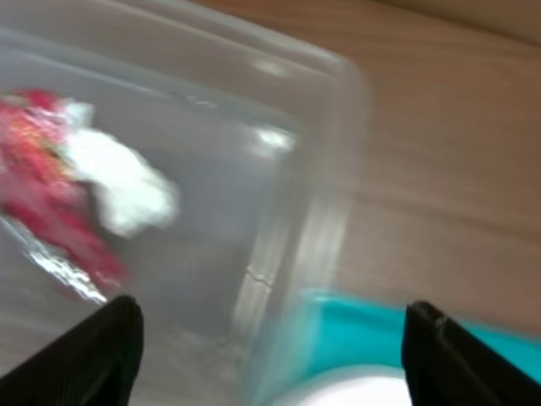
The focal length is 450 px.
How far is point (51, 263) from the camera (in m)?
0.252
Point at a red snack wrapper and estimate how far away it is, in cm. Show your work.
Pixel: (17, 125)
Endpoints: (7, 95), (60, 280)
Size in pixels = √((60 − 7)² + (280 − 95)²) = 192 px
Real size ≈ 11.6 cm
Depth = focal length × real size / size in pixels = 450 × 11.6 / 192 = 27.2 cm
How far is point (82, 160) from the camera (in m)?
0.278
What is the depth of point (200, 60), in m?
0.269
